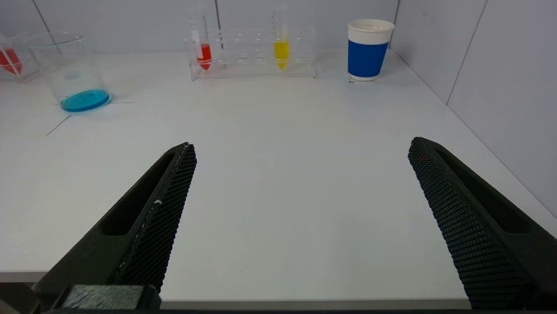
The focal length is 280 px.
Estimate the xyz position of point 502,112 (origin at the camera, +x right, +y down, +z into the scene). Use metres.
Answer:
(0.263, -0.057, 0.332)

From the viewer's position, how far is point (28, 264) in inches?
9.39

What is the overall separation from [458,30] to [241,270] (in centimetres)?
44.3

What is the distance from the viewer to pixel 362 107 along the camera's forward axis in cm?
44.1

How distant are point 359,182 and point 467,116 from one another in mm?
215

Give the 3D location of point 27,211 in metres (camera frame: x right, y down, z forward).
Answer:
(-0.258, 0.051, 0.286)

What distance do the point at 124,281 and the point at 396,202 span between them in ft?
0.88

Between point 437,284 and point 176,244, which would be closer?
point 437,284

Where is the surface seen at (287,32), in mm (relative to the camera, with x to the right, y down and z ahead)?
(14, -249, 552)

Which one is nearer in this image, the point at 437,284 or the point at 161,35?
the point at 437,284

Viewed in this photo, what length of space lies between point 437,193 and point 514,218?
24mm

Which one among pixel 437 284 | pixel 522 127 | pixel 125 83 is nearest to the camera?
pixel 437 284

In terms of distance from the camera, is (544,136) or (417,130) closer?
(544,136)

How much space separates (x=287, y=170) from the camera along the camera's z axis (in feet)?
1.08

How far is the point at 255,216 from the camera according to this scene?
276mm

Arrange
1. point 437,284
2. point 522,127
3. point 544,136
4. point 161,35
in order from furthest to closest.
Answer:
point 161,35
point 522,127
point 544,136
point 437,284

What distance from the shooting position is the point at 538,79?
287 mm

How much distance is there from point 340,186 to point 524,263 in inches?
9.43

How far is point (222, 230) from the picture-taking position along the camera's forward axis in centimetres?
26.3

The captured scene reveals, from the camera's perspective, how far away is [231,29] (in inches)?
25.53

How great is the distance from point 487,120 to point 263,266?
33.4 cm

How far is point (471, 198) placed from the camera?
8.6 cm

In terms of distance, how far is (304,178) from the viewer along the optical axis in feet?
1.04
